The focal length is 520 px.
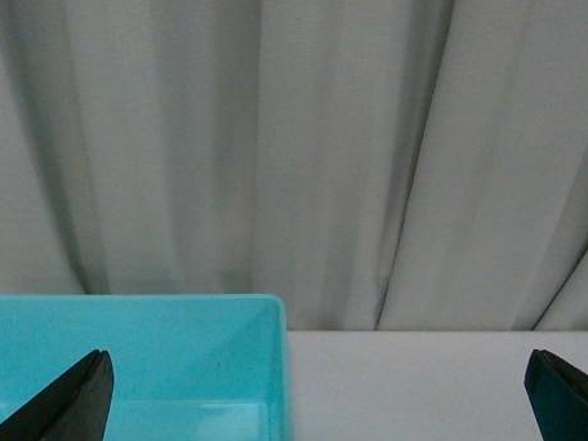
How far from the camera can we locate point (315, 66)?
0.356 m

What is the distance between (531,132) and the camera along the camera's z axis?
0.387 meters

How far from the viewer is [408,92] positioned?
384 millimetres

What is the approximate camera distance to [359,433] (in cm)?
40.1

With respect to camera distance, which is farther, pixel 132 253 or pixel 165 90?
pixel 132 253

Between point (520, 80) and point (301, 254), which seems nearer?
point (520, 80)

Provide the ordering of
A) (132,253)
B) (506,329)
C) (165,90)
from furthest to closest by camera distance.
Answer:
(506,329)
(132,253)
(165,90)

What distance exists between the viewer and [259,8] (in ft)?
1.157

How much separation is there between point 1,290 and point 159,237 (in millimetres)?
159

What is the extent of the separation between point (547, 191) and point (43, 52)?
395 millimetres

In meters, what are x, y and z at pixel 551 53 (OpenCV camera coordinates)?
(0.172, -0.111, 0.358)

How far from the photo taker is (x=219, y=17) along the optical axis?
1.148 feet

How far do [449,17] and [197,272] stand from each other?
0.281m

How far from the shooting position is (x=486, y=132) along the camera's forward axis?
0.386 meters

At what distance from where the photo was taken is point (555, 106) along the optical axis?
378 millimetres

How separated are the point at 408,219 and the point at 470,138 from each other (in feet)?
0.265

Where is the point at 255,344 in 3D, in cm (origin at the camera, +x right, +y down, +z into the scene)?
(-2.9, 9.4, 38.6)
